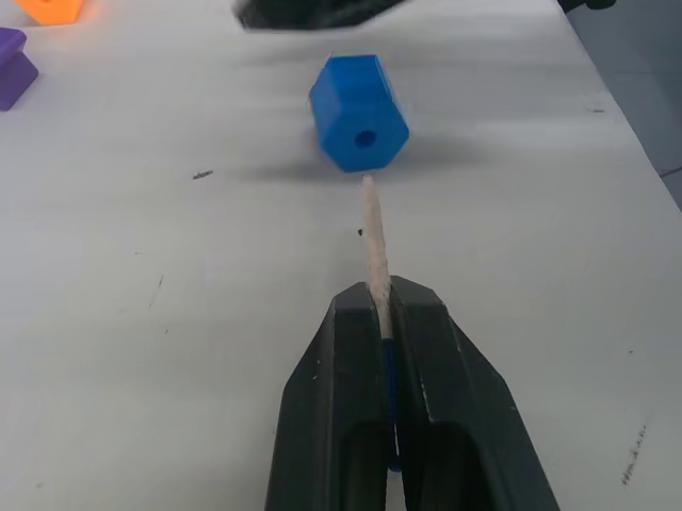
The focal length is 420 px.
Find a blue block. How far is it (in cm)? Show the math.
Location: (358, 112)
Endpoints: (329, 57), (377, 168)
Size in the image = sqrt((377 - 329)^2 + (168 - 57)^2) = 121 px
True size ≈ 4.2 cm
Depth = focal length * true size / size in the image = 420 * 4.2 / 121 = 14.6 cm
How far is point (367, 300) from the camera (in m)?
0.080
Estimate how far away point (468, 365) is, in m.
0.067
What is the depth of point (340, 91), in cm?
13.6
